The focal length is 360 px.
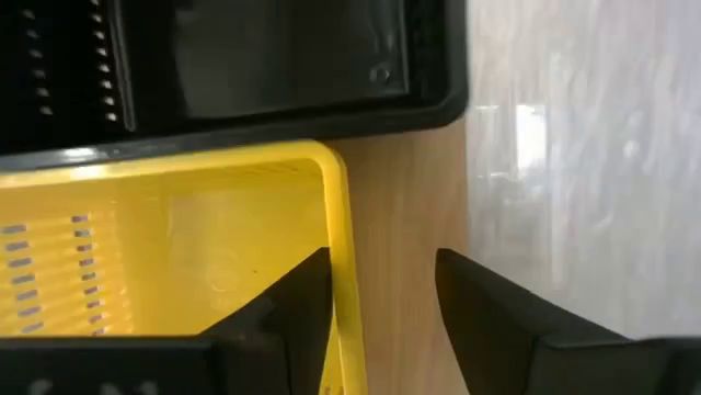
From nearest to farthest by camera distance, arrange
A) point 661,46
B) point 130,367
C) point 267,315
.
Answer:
point 130,367 < point 267,315 < point 661,46

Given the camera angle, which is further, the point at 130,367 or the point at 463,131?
the point at 463,131

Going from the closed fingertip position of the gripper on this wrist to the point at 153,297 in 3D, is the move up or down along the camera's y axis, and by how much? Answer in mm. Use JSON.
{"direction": "down", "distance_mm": 37}

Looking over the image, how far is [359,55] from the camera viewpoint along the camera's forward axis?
0.185m

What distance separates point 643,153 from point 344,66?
15.3 centimetres

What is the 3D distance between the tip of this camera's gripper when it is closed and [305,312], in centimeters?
4.4

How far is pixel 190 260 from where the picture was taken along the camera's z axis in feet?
0.654

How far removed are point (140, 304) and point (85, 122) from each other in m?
0.106

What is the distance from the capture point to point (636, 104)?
0.166 meters

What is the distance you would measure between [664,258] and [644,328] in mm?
37

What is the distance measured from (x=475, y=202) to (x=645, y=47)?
10.4cm

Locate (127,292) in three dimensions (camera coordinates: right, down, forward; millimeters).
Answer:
(-131, 53, 204)

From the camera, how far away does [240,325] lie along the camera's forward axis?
61 millimetres

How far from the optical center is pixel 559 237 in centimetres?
18.1

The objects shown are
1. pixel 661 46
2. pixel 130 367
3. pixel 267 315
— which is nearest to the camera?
pixel 130 367

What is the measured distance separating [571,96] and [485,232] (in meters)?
0.078

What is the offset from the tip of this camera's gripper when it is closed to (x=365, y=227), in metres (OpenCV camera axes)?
(-0.004, -0.005, 0.083)

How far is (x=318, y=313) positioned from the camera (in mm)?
81

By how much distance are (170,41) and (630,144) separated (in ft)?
0.822

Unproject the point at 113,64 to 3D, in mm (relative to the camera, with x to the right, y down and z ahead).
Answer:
(-141, -80, 207)

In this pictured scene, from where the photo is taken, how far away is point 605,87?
0.553 ft

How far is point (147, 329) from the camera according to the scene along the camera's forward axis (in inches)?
8.00

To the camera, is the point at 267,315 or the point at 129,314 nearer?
the point at 267,315

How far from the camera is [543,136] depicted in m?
0.177

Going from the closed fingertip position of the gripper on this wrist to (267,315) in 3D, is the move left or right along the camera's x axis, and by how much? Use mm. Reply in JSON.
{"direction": "left", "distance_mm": 26}

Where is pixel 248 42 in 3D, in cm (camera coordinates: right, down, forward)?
(-5.8, -8.8, 19.6)

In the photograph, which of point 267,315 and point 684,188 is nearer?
point 267,315
